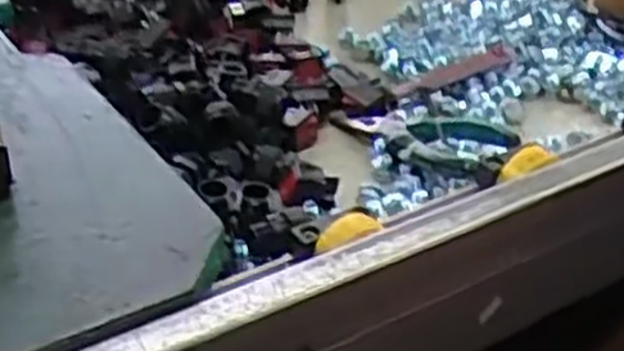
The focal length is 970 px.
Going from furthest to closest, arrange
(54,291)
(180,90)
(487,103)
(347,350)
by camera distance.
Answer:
(487,103)
(180,90)
(347,350)
(54,291)

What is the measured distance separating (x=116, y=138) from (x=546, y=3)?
20.17 inches

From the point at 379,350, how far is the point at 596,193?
17.0cm

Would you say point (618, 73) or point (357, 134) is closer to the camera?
point (357, 134)

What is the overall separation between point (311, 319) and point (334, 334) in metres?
0.024

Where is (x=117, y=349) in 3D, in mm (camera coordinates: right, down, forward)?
(-85, 75, 428)

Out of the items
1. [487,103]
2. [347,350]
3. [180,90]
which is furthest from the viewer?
[487,103]

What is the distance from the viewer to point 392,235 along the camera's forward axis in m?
0.510

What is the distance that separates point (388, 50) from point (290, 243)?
0.319 meters

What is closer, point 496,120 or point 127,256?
point 127,256

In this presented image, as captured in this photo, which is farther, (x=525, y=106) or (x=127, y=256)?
(x=525, y=106)

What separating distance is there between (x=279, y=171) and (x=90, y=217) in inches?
7.61

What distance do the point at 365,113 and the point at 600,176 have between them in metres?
0.213

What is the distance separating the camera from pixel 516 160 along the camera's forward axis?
60.6 centimetres

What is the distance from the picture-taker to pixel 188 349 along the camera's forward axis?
435mm

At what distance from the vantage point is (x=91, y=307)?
0.441 metres

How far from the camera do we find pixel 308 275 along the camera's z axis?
0.479 metres

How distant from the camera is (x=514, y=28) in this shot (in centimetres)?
87.7

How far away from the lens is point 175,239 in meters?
0.486

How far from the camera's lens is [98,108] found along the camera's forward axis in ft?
1.933

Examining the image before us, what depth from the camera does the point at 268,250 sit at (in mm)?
570

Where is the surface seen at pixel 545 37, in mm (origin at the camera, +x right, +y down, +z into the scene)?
(212, -125, 875)

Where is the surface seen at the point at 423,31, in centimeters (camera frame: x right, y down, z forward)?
(10.1, -13.1, 88.3)
